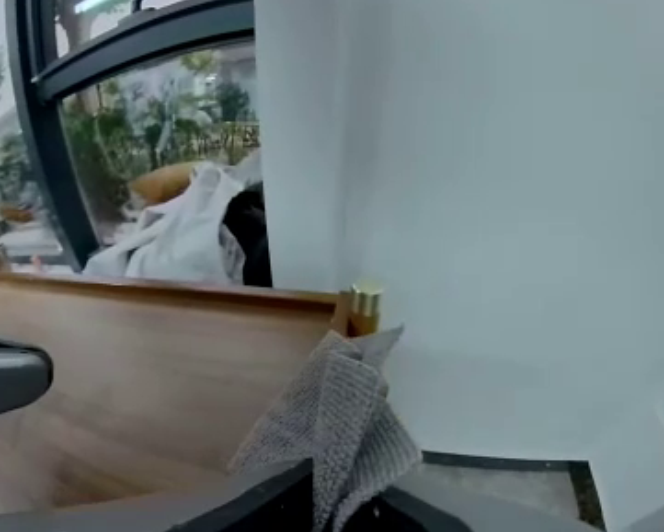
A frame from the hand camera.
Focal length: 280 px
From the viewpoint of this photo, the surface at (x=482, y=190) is 33.2 cm away.
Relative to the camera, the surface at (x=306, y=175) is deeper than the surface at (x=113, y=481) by 25.3 cm.
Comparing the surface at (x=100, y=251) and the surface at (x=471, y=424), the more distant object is the surface at (x=100, y=251).
